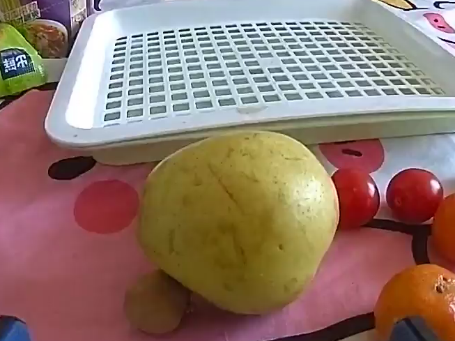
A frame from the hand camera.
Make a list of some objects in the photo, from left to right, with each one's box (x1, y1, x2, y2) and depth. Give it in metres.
red cherry tomato: [332, 167, 380, 229], 0.200 m
red cherry tomato: [386, 168, 444, 224], 0.198 m

